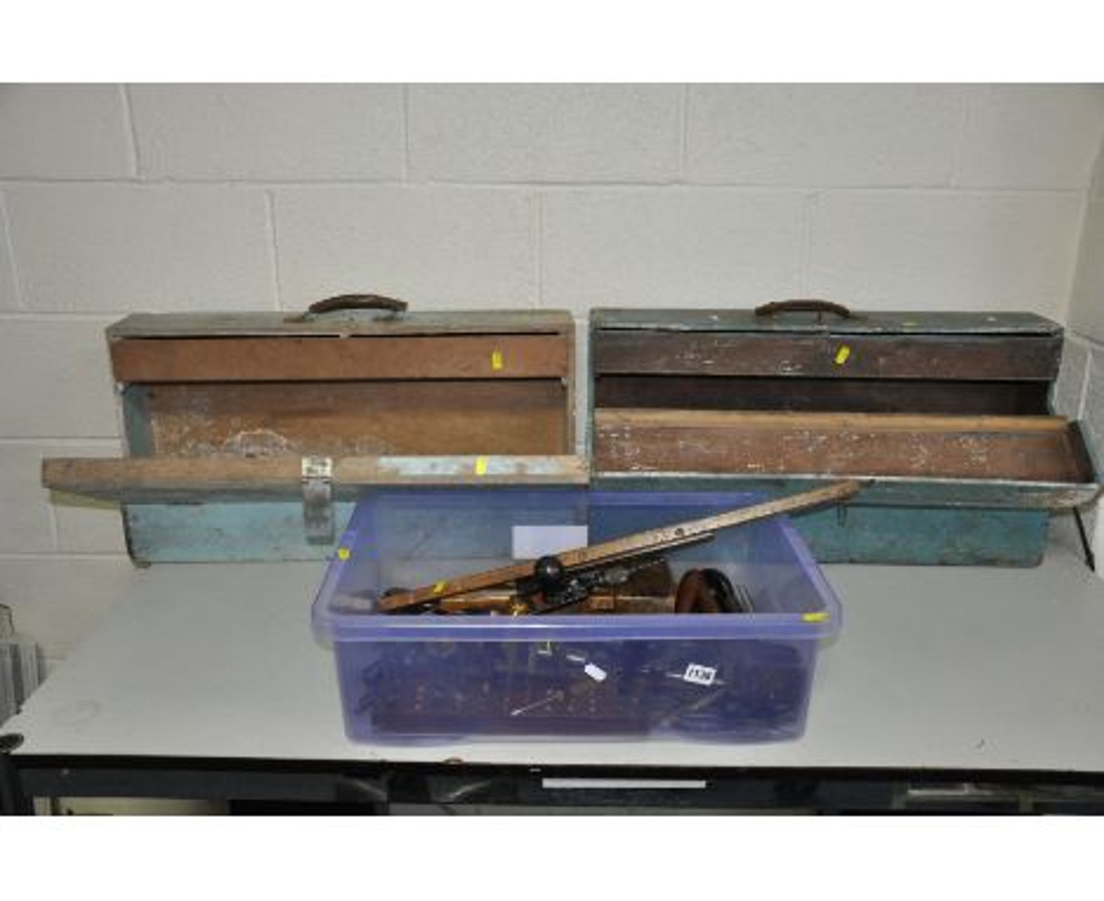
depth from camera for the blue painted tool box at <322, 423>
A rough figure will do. 192 cm.
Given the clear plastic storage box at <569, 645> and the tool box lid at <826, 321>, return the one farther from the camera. The tool box lid.
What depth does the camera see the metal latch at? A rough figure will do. 178 cm.
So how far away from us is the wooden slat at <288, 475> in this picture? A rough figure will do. 176 cm.
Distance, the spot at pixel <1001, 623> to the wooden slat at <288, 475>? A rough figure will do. 96 cm.
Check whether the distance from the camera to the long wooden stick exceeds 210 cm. No.
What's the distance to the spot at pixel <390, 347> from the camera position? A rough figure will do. 184 cm.
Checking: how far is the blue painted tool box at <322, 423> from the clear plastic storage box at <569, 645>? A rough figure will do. 63 cm.
